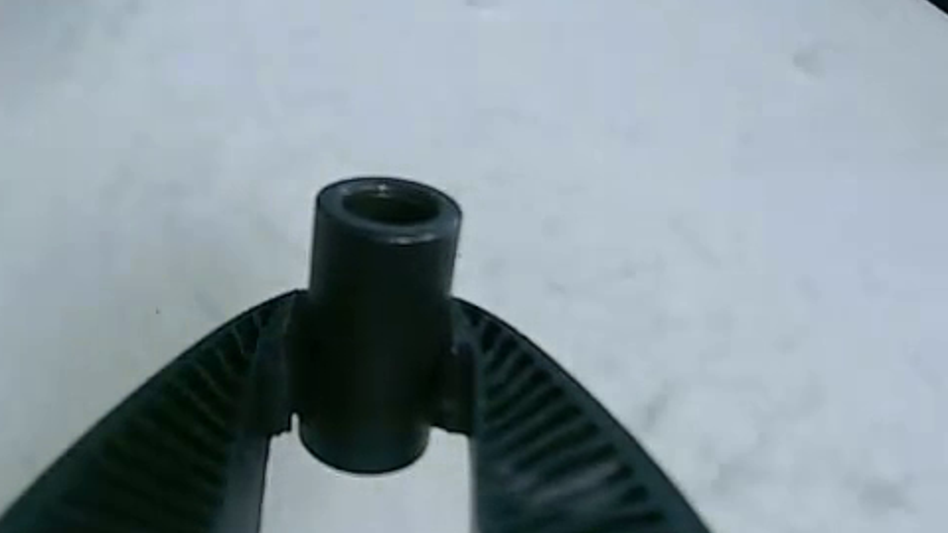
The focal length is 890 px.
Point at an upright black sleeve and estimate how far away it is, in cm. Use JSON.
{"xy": [384, 312], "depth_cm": 10.7}
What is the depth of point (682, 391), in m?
0.255
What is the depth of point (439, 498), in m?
0.219
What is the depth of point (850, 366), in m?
0.274
